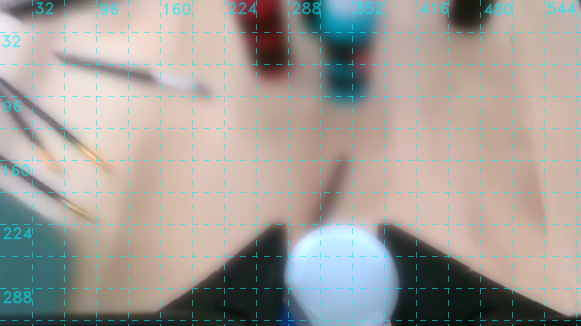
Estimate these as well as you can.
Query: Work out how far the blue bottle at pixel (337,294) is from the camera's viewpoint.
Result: The blue bottle at pixel (337,294) sits about 3.3 inches away.
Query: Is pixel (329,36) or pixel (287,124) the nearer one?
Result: Pixel (329,36) is in front.
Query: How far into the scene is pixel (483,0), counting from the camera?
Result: 10.6 inches.
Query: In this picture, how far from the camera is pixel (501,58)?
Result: Roughly 11.0 inches from the viewpoint.
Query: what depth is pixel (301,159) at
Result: Close to 10.3 inches.
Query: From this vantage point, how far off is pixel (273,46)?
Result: 10.6 inches or so.
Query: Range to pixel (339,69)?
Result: It's roughly 9.7 inches from the lens.
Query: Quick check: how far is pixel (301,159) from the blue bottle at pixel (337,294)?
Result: 7.1 inches or so.
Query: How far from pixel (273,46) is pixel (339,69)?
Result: I'd say 2.1 inches.
